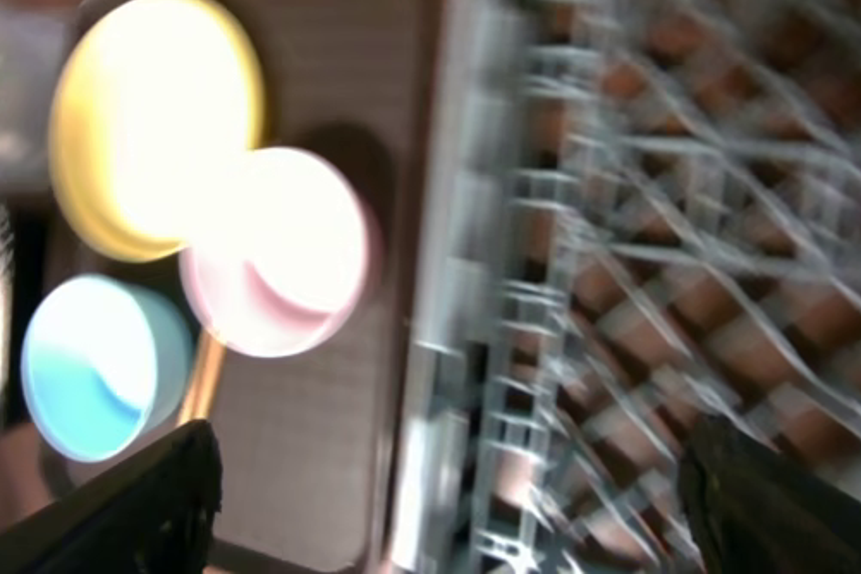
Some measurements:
**Relative to the cup, is a rightward gripper move in the camera view a move away from or toward it?**
away from

**Would the centre of the photo get closer to the yellow plate @ (158, 98) if the yellow plate @ (158, 98) were nudged slightly rightward?**
yes

